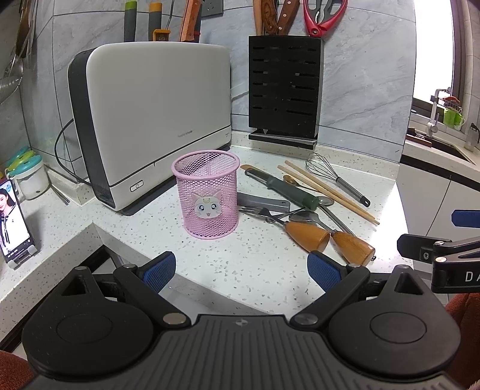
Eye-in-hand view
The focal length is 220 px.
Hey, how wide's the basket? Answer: roughly 3.0 in
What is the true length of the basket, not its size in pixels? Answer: roughly 5.0 in
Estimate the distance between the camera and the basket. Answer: roughly 10.9 in
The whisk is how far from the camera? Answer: roughly 20.2 in
